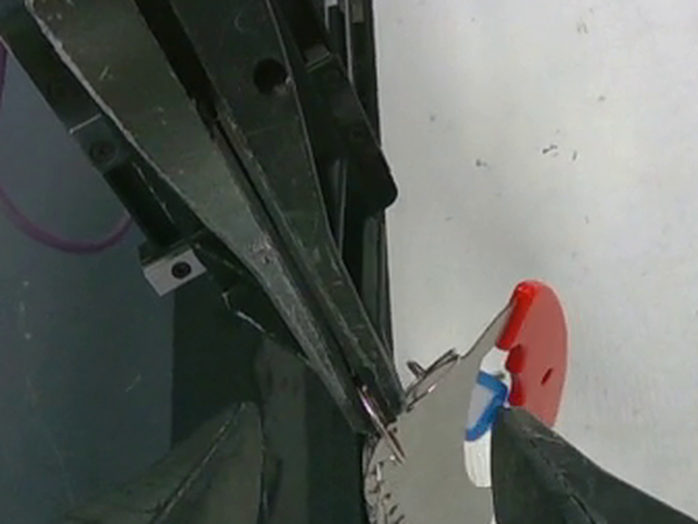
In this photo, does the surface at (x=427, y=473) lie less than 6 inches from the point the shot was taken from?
No
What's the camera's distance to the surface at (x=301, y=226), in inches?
Approximately 7.4 inches
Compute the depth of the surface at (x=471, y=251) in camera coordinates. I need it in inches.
Approximately 19.1 inches
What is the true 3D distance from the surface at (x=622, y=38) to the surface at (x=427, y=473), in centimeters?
Approximately 37.8 centimeters
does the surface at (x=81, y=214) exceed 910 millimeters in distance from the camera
No
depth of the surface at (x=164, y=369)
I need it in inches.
Approximately 21.8 inches
